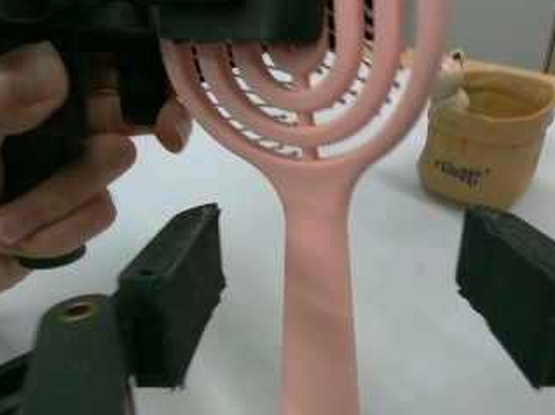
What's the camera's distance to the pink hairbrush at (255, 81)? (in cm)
10.1 centimetres from the camera.
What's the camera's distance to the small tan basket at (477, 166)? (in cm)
25.0 centimetres from the camera.
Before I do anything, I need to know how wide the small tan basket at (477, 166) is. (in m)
Approximately 0.073 metres.
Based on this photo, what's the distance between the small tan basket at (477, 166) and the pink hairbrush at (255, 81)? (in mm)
195 millimetres
